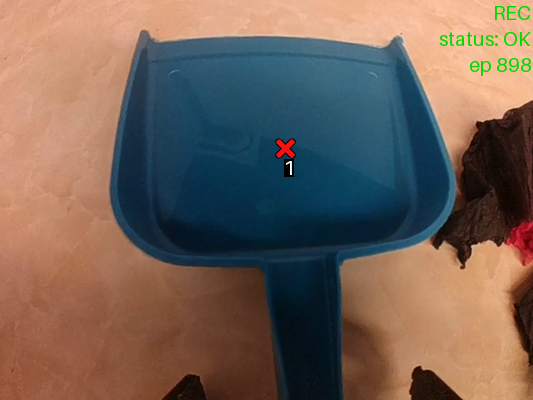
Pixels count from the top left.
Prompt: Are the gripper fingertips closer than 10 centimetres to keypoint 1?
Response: yes

